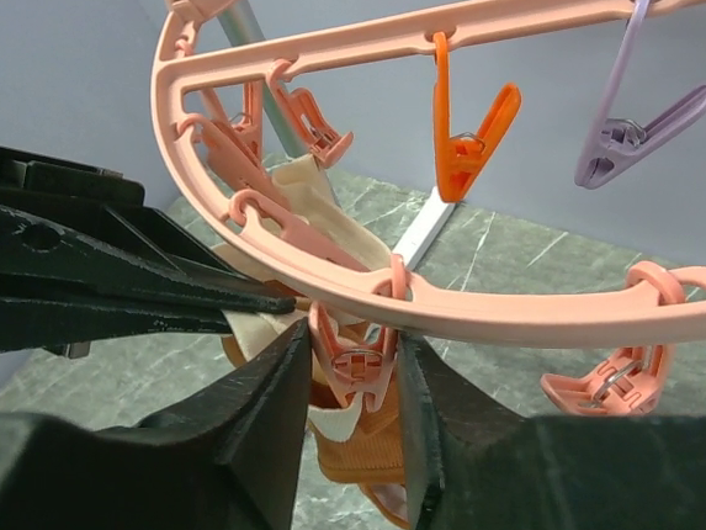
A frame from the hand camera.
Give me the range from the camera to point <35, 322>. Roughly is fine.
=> ~15 cm
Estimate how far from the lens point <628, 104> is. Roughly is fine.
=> ~40 cm
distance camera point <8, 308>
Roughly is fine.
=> ~14 cm
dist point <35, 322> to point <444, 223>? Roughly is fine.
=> ~53 cm
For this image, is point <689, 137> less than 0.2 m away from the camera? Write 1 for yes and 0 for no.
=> 0
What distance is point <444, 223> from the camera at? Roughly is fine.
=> ~63 cm
